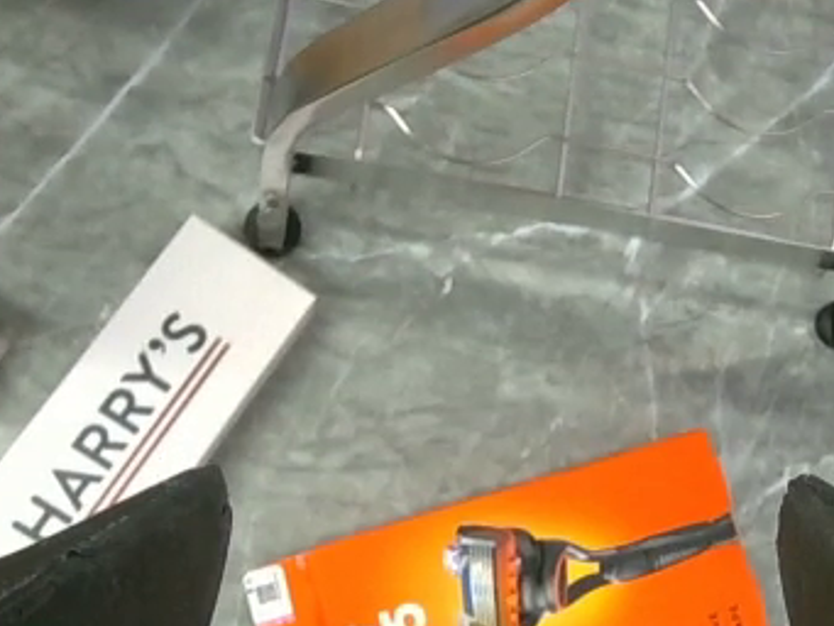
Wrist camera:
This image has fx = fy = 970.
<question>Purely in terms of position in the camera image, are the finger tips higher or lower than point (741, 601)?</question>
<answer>higher</answer>
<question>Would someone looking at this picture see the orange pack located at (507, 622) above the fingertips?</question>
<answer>no</answer>
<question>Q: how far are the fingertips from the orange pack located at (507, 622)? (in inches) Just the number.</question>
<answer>9.8</answer>
